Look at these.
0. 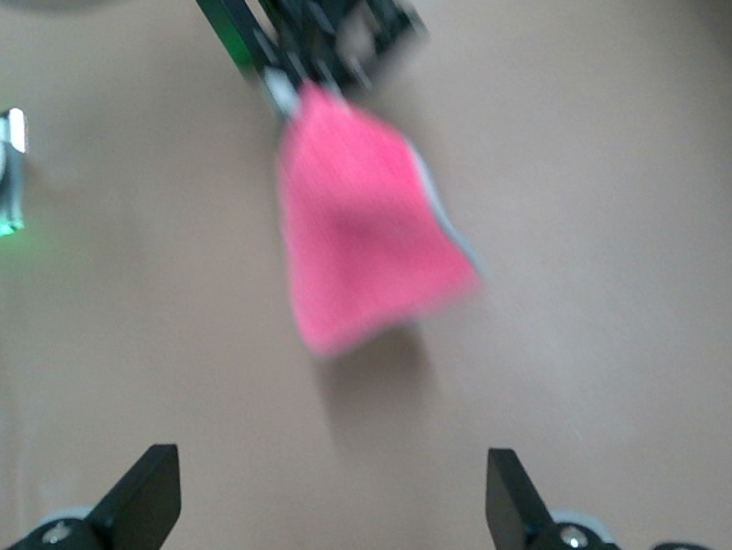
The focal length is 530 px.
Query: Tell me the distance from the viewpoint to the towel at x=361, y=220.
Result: Estimated at 40.3 cm.
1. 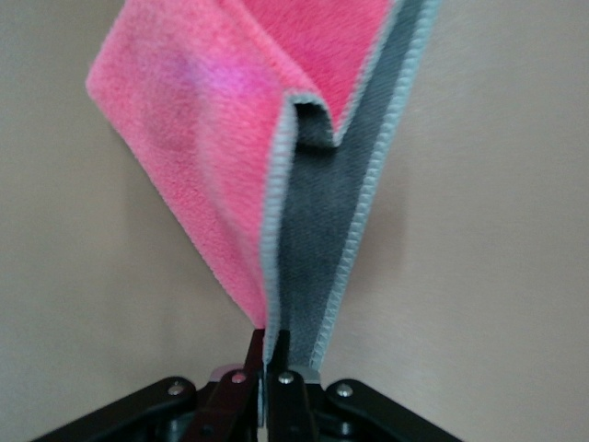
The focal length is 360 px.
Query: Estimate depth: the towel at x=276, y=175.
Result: The camera is 12.0 cm from the towel at x=276, y=175.
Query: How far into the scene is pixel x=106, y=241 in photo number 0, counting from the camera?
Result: Its depth is about 65.7 cm.
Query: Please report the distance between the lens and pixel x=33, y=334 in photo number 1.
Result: It's 18.7 cm away.
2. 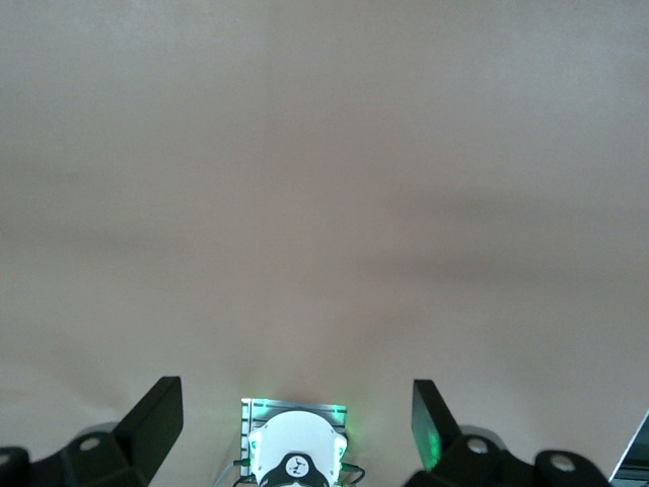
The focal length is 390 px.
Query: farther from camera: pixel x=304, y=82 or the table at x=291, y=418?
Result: My answer is the table at x=291, y=418.
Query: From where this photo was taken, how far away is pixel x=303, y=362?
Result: I'd say 69.1 cm.
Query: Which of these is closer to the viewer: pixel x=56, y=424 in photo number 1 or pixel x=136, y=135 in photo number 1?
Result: Looks like pixel x=136, y=135 in photo number 1.
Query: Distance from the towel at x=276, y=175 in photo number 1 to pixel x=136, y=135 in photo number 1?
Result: approx 7.4 cm
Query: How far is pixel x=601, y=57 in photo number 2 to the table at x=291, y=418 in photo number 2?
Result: Straight line: 73.9 cm.
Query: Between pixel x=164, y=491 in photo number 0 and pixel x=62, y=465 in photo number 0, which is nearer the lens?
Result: Pixel x=164, y=491 in photo number 0 is in front.
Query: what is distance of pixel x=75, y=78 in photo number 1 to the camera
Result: Around 16.7 cm.
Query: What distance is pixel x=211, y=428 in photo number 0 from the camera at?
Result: Pixel x=211, y=428 in photo number 0 sits about 55.8 cm away.
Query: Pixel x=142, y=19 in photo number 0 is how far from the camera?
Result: Roughly 75.2 cm.
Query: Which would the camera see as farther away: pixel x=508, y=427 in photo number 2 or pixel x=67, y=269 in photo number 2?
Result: pixel x=508, y=427 in photo number 2
